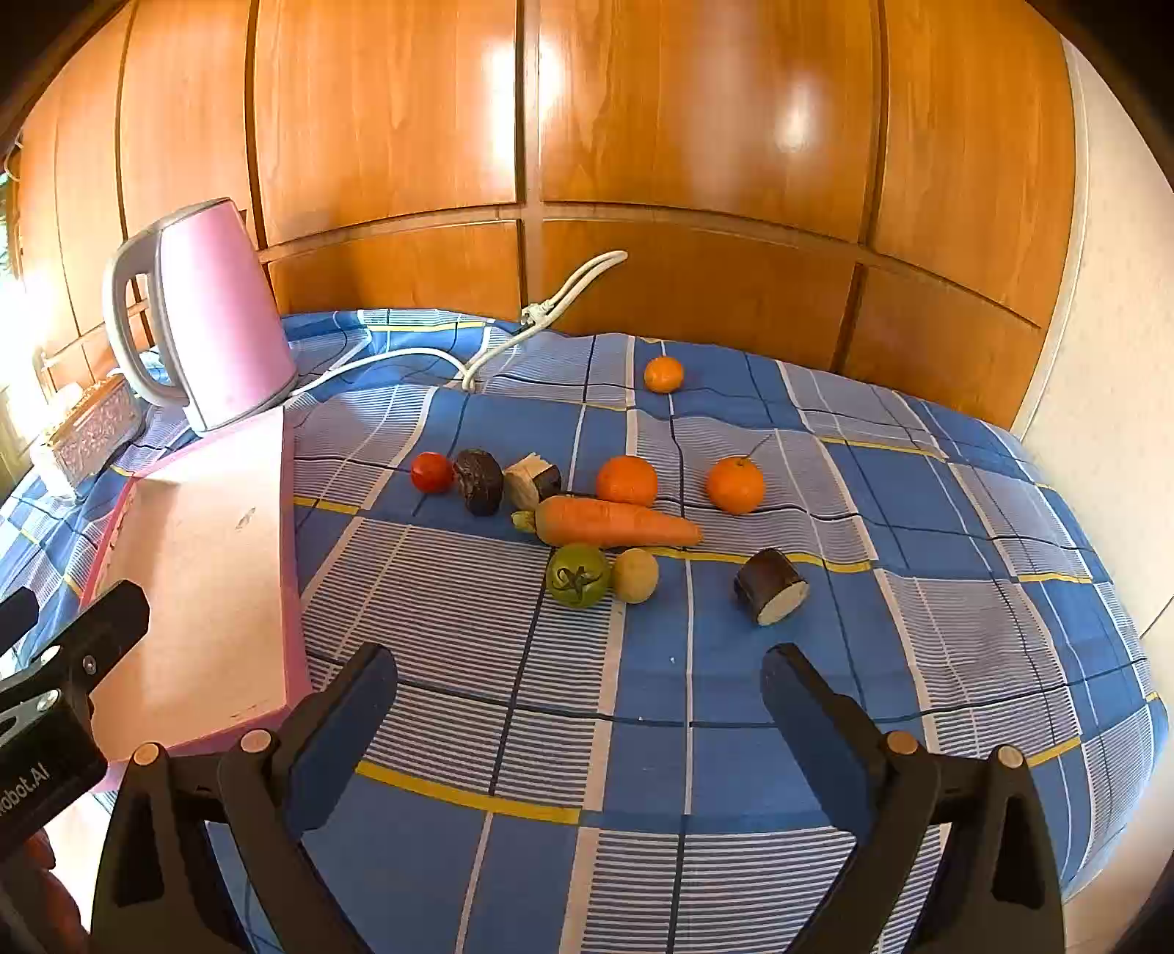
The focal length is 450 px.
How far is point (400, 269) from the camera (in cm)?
45.4
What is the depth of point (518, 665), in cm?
20.0
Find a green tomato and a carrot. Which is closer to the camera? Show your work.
Green tomato: at (577, 571), depth ≈ 21.3 cm
Carrot: at (560, 521), depth ≈ 24.8 cm
Compare the depths: 21.3 < 24.8
Answer: green tomato
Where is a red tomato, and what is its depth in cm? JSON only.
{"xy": [430, 468], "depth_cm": 28.2}
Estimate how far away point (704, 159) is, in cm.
34.4
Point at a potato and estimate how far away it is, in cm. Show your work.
Pixel: (633, 574)
Opposite edges: (635, 548), (635, 602)
Apparent size = 602 - 548 = 54 px
True size ≈ 2.8 cm
Depth = focal length · true size / apparent size = 450 · 2.8 / 54 = 23.3 cm
